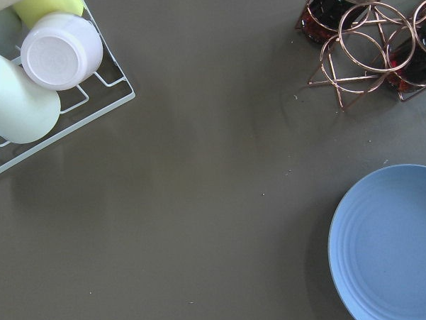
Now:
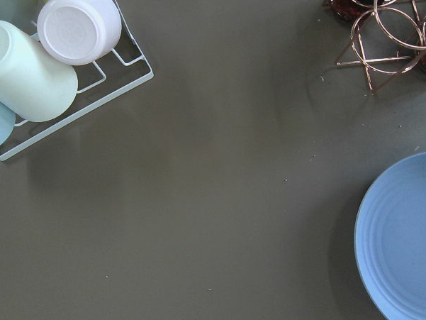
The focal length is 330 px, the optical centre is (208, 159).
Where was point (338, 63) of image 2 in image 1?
[310, 82]
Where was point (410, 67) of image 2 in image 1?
[375, 87]
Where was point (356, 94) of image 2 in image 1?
[328, 111]
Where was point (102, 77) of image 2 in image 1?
[85, 98]
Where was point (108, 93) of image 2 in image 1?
[91, 113]
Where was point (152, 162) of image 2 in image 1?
[134, 180]
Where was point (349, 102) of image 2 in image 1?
[322, 119]
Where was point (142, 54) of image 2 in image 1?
[123, 76]
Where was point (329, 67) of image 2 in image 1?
[302, 86]
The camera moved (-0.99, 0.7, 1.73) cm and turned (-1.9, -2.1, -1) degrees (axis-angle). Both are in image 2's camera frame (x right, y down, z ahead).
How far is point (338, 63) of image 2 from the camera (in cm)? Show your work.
Same point in image 1: (310, 82)
Lens distortion: small
Without the rotation = (310, 82) rotated by (1.9, 2.1, 1) degrees = (326, 71)
Disparity in x = 326 - 338 = -12 px
Pixels from centre = 326 - 208 = 118 px
Depth = (focal length * move right - pixels from centre * move ahead) / disparity = (330 * (-0.99) - 118 * 1.73) / (-12) = (-326.7 - 204.14) / (-12) = -530.84 / (-12) = 44.2 cm
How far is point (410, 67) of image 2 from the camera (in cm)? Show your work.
Same point in image 1: (375, 87)
Lens distortion: small
Without the rotation = (375, 87) rotated by (1.9, 2.1, 1) degrees = (393, 77)
Disparity in x = 393 - 410 = -17 px
Pixels from centre = 393 - 208 = 185 px
Depth = (focal length * move right - pixels from centre * move ahead) / disparity = (330 * (-0.99) - 185 * 1.73) / (-17) = (-326.7 - 320.05) / (-17) = -646.75 / (-17) = 38.0 cm
